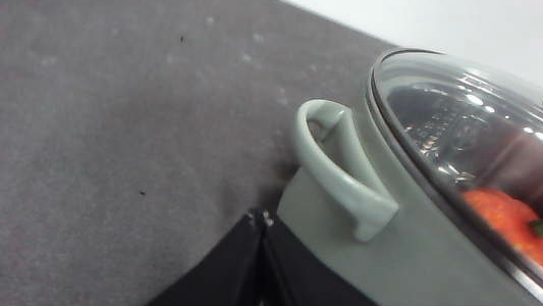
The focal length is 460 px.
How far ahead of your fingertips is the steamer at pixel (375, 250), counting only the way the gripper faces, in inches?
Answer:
2.1 in
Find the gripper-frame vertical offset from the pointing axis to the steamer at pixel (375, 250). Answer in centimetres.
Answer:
4.7 cm down
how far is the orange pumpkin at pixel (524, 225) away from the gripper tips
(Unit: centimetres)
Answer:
22.3 cm
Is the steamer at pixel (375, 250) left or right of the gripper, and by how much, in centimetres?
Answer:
5.0 cm right
